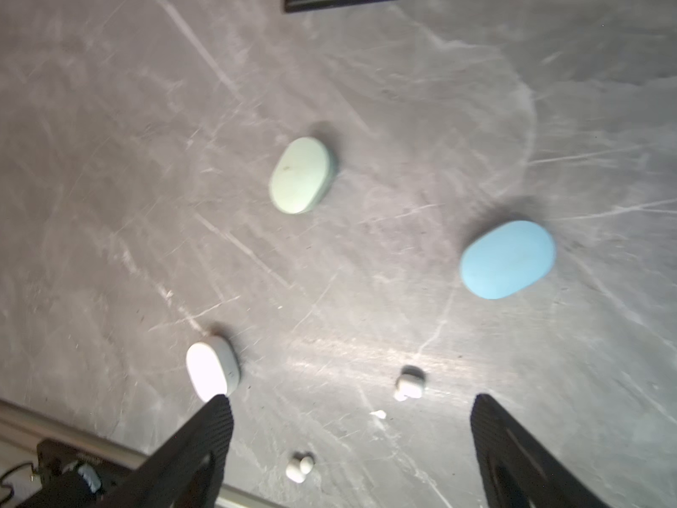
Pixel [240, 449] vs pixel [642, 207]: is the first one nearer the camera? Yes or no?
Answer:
No.
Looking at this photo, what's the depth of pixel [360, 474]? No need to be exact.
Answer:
272 mm.
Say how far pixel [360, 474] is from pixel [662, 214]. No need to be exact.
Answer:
303 mm.
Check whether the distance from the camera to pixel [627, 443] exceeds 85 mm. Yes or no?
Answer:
Yes.
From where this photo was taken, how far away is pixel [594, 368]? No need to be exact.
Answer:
196 mm.
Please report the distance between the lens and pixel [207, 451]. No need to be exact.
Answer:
83 mm.
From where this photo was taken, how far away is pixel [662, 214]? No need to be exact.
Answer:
172 mm.
